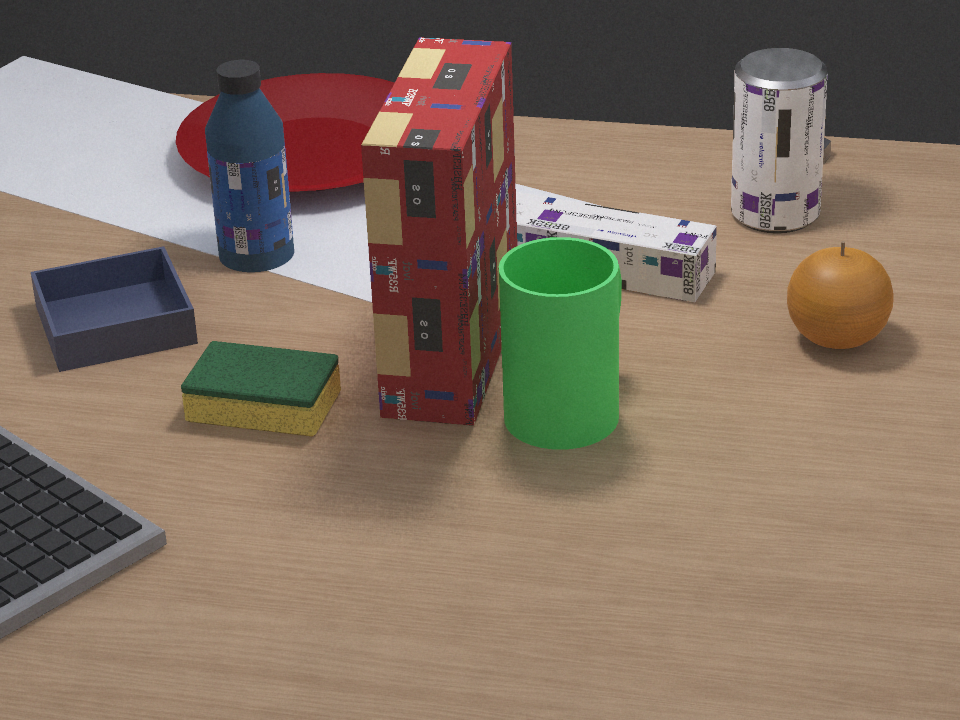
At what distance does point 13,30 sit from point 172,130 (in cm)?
49.0

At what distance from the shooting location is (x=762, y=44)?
207.2 centimetres

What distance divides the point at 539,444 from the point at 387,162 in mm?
208

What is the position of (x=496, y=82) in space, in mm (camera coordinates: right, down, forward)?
(11, -177, 1427)

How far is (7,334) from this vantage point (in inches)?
61.47

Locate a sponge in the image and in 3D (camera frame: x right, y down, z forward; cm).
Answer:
(261, 388), at (-14.0, 1.8, 143.7)

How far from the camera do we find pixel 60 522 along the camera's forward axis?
134.0 cm

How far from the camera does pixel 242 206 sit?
1.59 metres

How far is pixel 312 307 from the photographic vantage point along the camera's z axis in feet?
5.18

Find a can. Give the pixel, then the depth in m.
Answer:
(778,139), 1.600 m

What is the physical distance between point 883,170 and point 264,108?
48.7cm

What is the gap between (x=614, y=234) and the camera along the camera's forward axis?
1571mm

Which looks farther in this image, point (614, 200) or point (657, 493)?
point (614, 200)

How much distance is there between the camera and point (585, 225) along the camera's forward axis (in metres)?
1.58

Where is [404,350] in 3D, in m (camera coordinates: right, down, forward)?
(-0.048, -0.006, 1.421)

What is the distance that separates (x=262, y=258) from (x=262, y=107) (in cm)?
11.3

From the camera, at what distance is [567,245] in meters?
1.42

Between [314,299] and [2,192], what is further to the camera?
[2,192]
